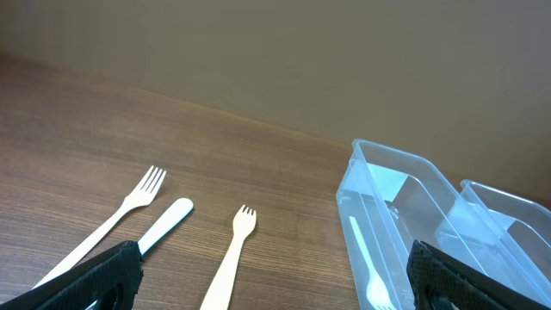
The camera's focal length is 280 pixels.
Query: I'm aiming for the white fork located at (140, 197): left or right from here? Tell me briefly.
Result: Left, judging by the image.
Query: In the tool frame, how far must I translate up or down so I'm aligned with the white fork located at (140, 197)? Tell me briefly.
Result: Go 11.7 cm down.
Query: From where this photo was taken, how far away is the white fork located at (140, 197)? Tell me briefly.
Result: It's about 32.9 cm away.
